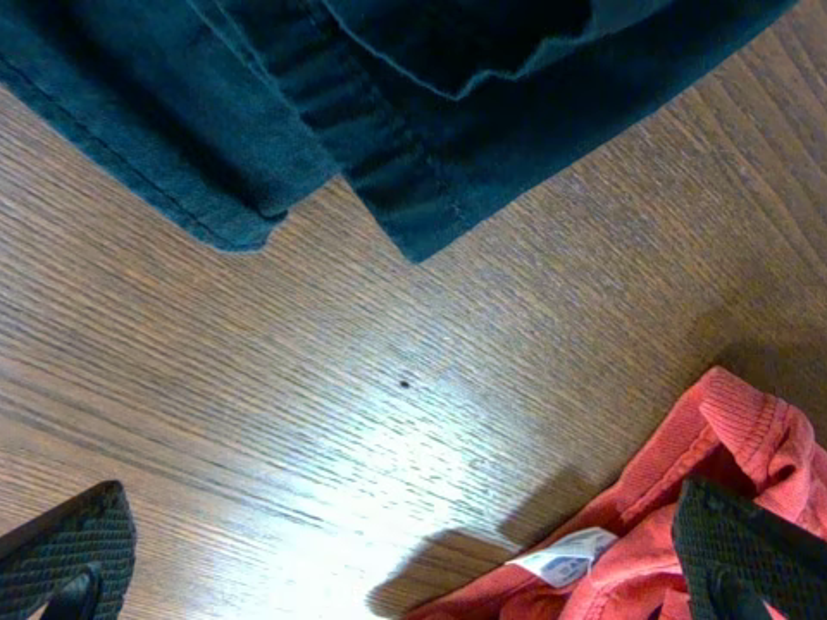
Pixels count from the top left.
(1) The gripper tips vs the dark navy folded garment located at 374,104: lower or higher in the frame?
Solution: lower
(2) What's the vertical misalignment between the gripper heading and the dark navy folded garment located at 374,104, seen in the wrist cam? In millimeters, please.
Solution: up: 63
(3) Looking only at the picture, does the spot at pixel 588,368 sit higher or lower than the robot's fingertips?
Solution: higher
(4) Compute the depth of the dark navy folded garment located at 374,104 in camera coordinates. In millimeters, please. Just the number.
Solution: 83
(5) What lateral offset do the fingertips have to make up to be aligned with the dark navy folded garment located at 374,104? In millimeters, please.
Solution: left: 4
